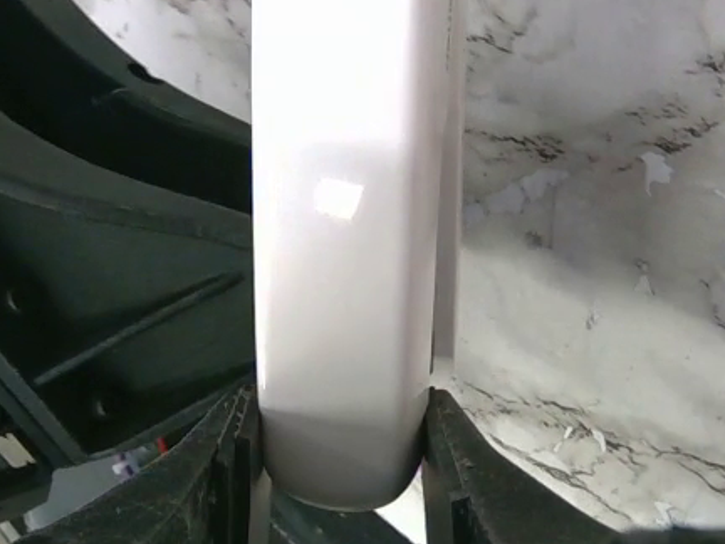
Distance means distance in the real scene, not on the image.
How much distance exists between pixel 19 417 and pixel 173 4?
16.7 centimetres

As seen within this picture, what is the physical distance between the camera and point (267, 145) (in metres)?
0.11

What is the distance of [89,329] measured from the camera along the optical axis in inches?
6.24

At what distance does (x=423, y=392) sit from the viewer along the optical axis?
4.87 inches

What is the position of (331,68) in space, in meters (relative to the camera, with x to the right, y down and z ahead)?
(-0.004, -0.030, 0.109)

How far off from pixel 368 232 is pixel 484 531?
53 mm

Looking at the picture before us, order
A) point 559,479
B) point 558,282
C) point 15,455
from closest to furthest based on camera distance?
point 15,455 → point 558,282 → point 559,479

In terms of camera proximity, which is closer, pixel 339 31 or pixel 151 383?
pixel 339 31

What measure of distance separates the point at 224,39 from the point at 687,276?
170 mm

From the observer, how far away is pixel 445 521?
0.10 meters

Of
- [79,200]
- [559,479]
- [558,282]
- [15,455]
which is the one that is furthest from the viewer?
[559,479]

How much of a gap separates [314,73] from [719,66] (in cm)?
8.4

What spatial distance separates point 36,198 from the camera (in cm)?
13.7

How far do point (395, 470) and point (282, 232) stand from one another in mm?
46

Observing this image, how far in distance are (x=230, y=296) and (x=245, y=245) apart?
0.044 feet

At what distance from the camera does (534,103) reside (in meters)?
0.17

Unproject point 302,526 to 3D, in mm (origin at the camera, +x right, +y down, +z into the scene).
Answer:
(-28, 119, 335)

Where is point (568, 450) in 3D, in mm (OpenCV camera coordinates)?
(59, 51, 205)

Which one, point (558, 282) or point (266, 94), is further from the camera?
point (558, 282)

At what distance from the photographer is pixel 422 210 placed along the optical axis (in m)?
0.11

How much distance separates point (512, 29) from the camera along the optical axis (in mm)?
172

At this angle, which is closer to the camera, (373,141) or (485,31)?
(373,141)

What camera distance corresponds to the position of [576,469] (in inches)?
8.08
